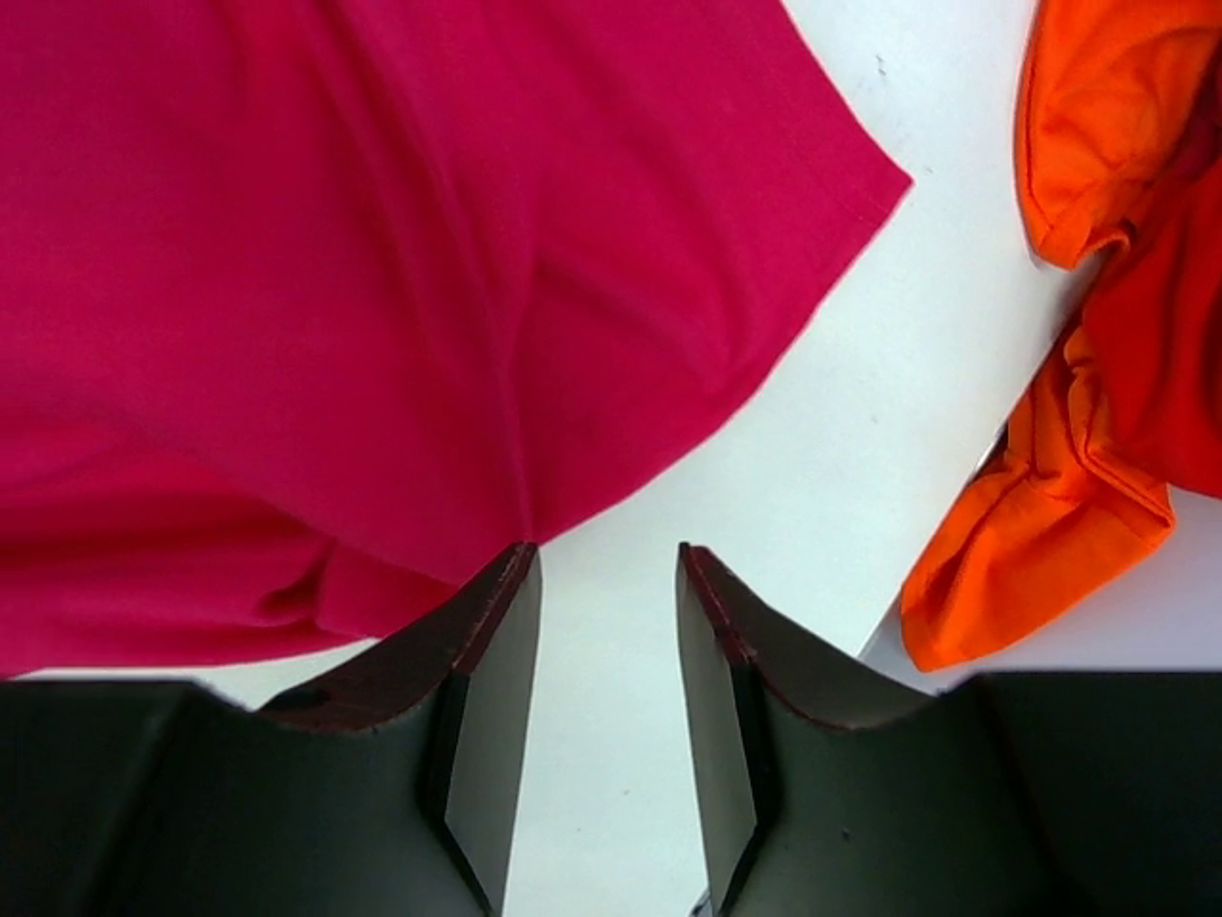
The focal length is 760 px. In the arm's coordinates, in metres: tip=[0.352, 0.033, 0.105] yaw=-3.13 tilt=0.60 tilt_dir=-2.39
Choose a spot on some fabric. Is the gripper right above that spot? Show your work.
Fabric: at (379, 285)
Going straight down, the gripper lands at: (509, 451)
Offset right in the image ≈ -0.024 m
Offset up in the image ≈ 0.043 m
Image right, in the arm's axes = (cos(yaw), sin(yaw)) = (cos(-3.13), sin(-3.13)) = (-1.000, -0.012)
Image up, in the arm's axes = (-sin(yaw), cos(yaw)) = (0.012, -1.000)
Move = offset right × image right + offset up × image up = -0.024 × (-1.000, -0.012) + 0.043 × (0.012, -1.000) = (0.025, -0.043) m
New position = tip + move = (0.352, 0.033) + (0.025, -0.043) = (0.377, -0.010) m
Distance to move = √(0.025² + (-0.043)²) = 0.050 m
Lined up (within 0.02 m)? 0.050 ≥ 0.02, so no
